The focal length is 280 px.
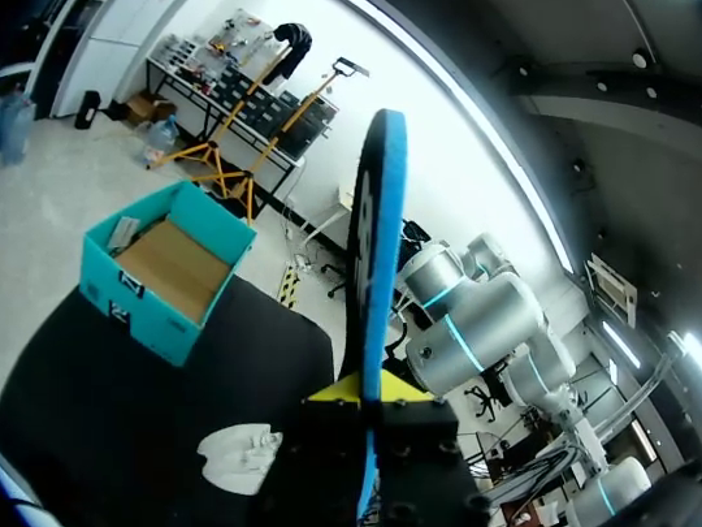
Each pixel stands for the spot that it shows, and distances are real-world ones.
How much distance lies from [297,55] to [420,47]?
129.1cm

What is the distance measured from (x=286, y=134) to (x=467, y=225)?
2.728 meters

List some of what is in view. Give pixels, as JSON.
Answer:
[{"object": "shoe", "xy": [242, 454]}, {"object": "insole", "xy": [382, 229]}]

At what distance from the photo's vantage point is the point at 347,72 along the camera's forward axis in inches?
78.13

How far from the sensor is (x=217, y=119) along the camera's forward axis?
274.6cm

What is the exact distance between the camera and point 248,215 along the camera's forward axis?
246.6cm

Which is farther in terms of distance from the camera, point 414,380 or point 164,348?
point 164,348

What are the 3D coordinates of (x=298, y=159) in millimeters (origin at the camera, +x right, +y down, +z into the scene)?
(-573, -1118, 2766)

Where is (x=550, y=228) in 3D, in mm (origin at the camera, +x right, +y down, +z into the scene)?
(3084, -587, 3419)

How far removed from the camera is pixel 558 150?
285.8 cm

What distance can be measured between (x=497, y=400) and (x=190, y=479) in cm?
491.0

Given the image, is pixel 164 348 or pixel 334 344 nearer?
pixel 164 348

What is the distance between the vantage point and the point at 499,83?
2.496m

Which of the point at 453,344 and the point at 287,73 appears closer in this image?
the point at 453,344

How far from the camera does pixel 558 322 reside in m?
4.648

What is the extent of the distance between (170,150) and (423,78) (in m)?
3.078

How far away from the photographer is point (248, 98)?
2274 millimetres

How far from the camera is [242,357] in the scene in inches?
23.40
